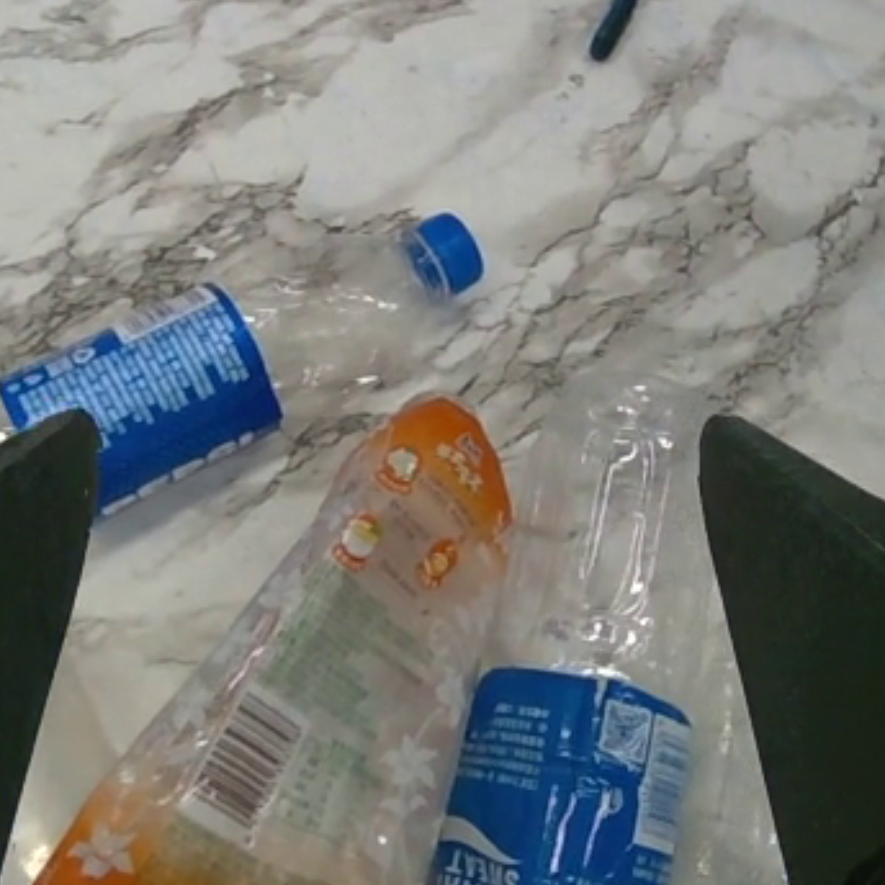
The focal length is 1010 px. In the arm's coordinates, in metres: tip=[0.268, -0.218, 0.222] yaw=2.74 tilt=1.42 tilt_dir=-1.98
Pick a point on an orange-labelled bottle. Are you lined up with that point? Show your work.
Orange-labelled bottle: pixel (346, 672)
Going straight down, the gripper lands at: (379, 654)
Offset right in the picture: about -0.009 m
Offset up in the picture: about -0.005 m
Picture right, in the arm's axes = (cos(yaw), sin(yaw)) = (cos(2.74), sin(2.74)) = (-0.920, 0.391)
Picture up, in the arm's axes = (-sin(yaw), cos(yaw)) = (-0.391, -0.920)
Move = offset right * picture right + offset up * picture up = -0.009 * (-0.920, 0.391) + (-0.005) * (-0.391, -0.920) = (0.010, 0.001) m
Goal = tip + move = (0.268, -0.218) + (0.010, 0.001) = (0.278, -0.217) m
Distance to move = sqrt(0.010^2 + 0.001^2) = 0.010 m
Lined up (within 0.02 m)? 0.010 < 0.02, so yes
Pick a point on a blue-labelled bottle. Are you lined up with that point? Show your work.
Blue-labelled bottle: pixel (569, 762)
Going straight down, the gripper lands at: (379, 654)
Offset right in the picture: about 0.051 m
Offset up in the picture: about -0.026 m
Picture right, in the arm's axes = (cos(yaw), sin(yaw)) = (cos(2.74), sin(2.74)) = (-0.920, 0.391)
Picture up, in the arm's axes = (-sin(yaw), cos(yaw)) = (-0.391, -0.920)
Move = offset right * picture right + offset up * picture up = 0.051 * (-0.920, 0.391) + (-0.026) * (-0.391, -0.920) = (-0.037, 0.044) m
Goal = tip + move = (0.268, -0.218) + (-0.037, 0.044) = (0.231, -0.174) m
Distance to move = sqrt((-0.037)^2 + 0.044^2) = 0.057 m
Lined up (within 0.02 m)? 0.057 >= 0.02, so no
